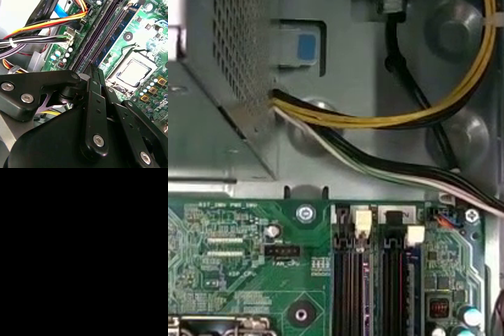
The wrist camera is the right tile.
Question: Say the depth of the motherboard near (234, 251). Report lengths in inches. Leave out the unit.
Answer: 8.1

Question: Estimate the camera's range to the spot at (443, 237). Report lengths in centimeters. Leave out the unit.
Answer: 21.0

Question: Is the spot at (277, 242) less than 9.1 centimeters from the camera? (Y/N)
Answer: N

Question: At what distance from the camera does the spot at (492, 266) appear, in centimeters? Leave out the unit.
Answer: 21.7

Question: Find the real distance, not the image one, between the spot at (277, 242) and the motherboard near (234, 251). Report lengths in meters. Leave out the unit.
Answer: 0.019

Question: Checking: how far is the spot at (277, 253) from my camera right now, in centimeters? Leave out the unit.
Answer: 20.1

